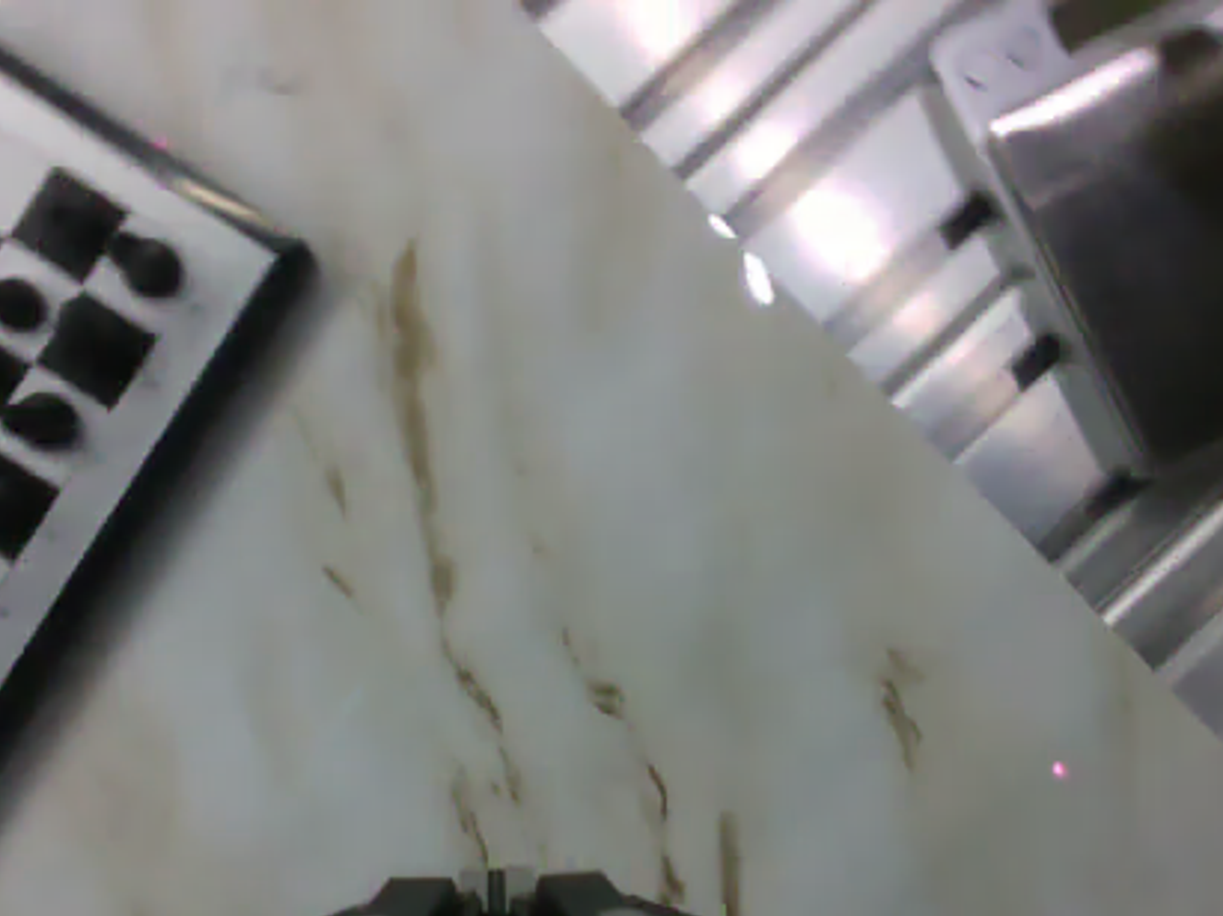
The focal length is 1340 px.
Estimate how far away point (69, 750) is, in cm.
35.2
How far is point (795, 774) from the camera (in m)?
0.349
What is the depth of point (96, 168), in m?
0.343
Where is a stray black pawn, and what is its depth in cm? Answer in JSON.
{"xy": [144, 257], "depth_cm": 34.2}
